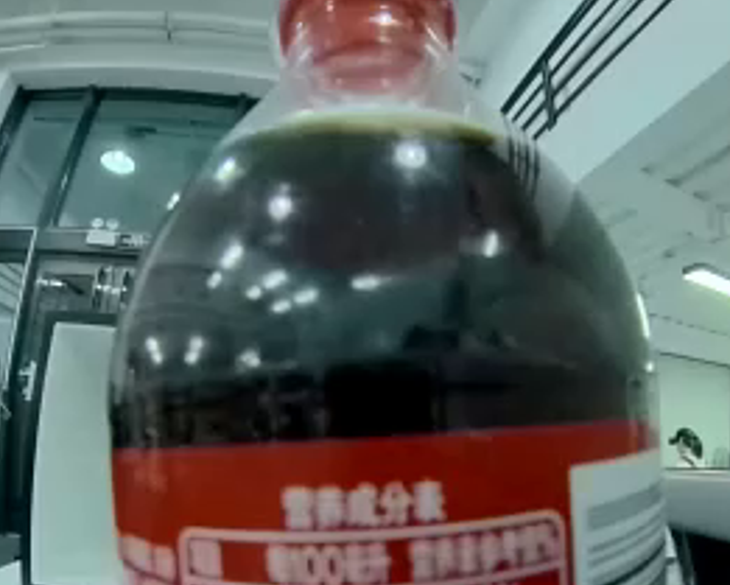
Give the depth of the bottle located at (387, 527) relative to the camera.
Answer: I'd estimate 3.8cm.
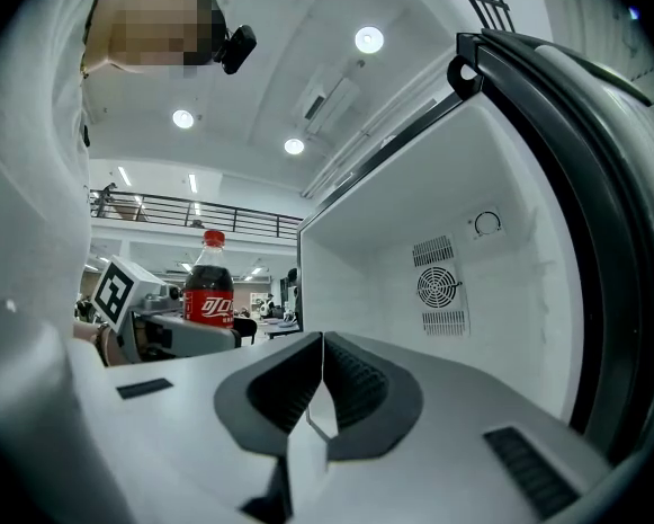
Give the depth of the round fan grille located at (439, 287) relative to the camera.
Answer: I'd estimate 31.0cm.
